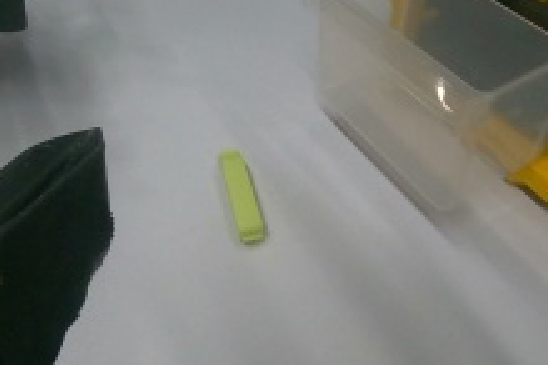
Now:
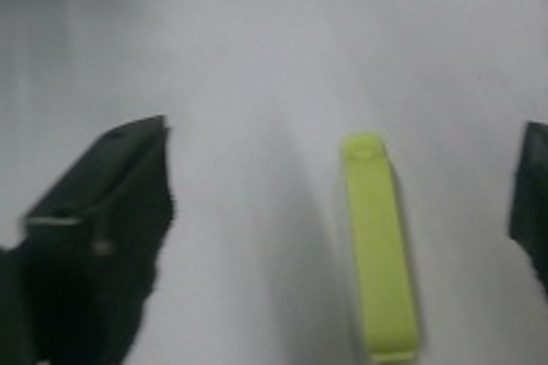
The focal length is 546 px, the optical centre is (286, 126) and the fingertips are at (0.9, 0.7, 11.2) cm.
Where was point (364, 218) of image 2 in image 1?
[232, 182]
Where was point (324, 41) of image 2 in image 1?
[202, 108]
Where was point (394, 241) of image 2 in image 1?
[248, 189]
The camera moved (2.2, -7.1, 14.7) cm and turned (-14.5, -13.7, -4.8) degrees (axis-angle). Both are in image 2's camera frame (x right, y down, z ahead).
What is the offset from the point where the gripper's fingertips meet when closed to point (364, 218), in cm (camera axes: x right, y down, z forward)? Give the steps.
In image 1: (232, 182)
Lens distortion: small
Corrected for the turn = (232, 182) rotated by (14.5, 13.7, 4.8) degrees = (365, 43)
Shift in y = 43 - 218 = -175 px
Pixels from centre = 43 - 126 = -83 px
Depth = (focal length * move down - pixels from centre * move ahead) / shift = (546 * (-7.1) - (-83) * 14.7) / (-175) = (-3876.6 - (-1220.1)) / (-175) = -2656.5 / (-175) = 15.2 cm
Right of the camera = (x - centre x) * depth / focal length = (364 - 286) * 15.2 / 546 = 2.2 cm
Down from the camera = (y - centre y) * depth / focal length = (218 - 126) * 15.2 / 546 = 2.6 cm
Offset = (right, down, depth) - fingertips = (2.2, 2.6, 15.2) - (0.9, 0.7, 11.2) = (1.3, 1.9, 4.0) cm
Would the fingertips close on that exact spot? no
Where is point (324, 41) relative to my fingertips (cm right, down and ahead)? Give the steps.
In image 1: (202, 108)
Lens distortion: small
Corrected for the turn = (202, 108) rotated by (14.5, 13.7, 4.8) degrees = (341, -36)
Shift in y = -36 - 41 = -77 px
Pixels from centre = -36 - 126 = -162 px
Depth = (focal length * move down - pixels from centre * move ahead) / shift = (546 * (-7.1) - (-162) * 14.7) / (-77) = (-3876.6 - (-2381.4)) / (-77) = -1495.2 / (-77) = 19.4 cm
Right of the camera = (x - centre x) * depth / focal length = (324 - 286) * 19.4 / 546 = 1.4 cm
Down from the camera = (y - centre y) * depth / focal length = (41 - 126) * 19.4 / 546 = -3.0 cm
Offset = (right, down, depth) - fingertips = (1.4, -3.0, 19.4) - (0.9, 0.7, 11.2) = (0.5, -3.7, 8.2) cm
Would the fingertips close on that exact spot? no
